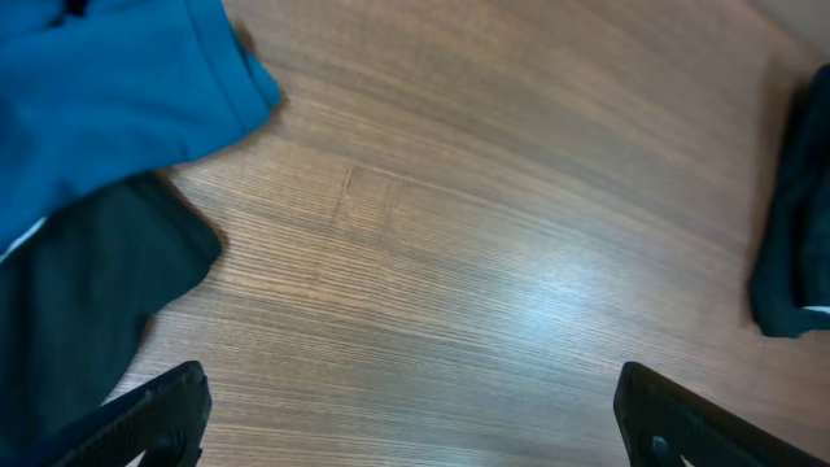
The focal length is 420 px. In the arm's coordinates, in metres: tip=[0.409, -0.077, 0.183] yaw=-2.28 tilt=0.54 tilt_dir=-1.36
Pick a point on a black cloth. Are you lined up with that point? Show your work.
Black cloth: at (122, 252)
Spot straight below the gripper: (313, 274)
Error right in the image ≈ -0.104 m
Error up in the image ≈ 0.018 m
Image right, in the arm's axes = (cos(yaw), sin(yaw)) = (cos(-2.28), sin(-2.28)) = (-0.651, -0.759)
Image up, in the arm's axes = (-sin(yaw), cos(yaw)) = (0.759, -0.651)
Move = error right × image right + error up × image up = -0.104 × (-0.651, -0.759) + 0.018 × (0.759, -0.651) = (0.081, 0.067) m
New position = tip + move = (0.409, -0.077) + (0.081, 0.067) = (0.490, -0.010) m
Distance to move = √(0.081² + 0.067²) = 0.105 m
Lined up (within 0.02 m)? 0.105 ≥ 0.02, so no
